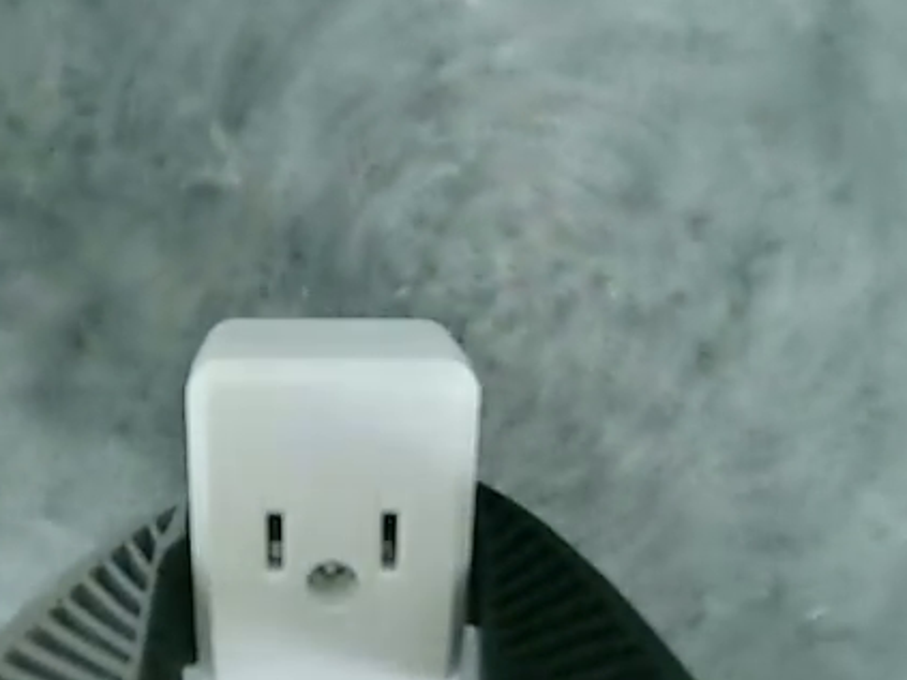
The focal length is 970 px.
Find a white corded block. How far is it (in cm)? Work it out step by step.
Position in the image: (333, 427)
Edge pixels: (194, 565), (468, 565)
Span in the image = 468 - 194 = 274 px
Actual span ≈ 2.9 cm
Depth = focal length × actual span / span in the image = 970 × 2.9 / 274 = 10.3 cm
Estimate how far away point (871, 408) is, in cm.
12.5
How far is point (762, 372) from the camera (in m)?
0.12
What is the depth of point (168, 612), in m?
0.10
